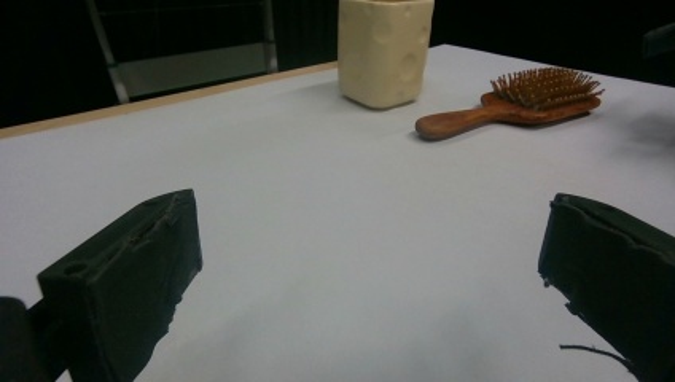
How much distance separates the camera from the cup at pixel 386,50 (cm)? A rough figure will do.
35 cm
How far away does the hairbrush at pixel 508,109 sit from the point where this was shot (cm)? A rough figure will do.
36 cm
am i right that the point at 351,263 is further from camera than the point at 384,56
no
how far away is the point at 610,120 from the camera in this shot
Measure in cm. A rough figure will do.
38 cm
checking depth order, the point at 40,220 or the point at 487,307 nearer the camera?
the point at 487,307
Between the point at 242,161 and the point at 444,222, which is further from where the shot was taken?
the point at 242,161
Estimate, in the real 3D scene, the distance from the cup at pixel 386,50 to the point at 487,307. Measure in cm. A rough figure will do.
27 cm
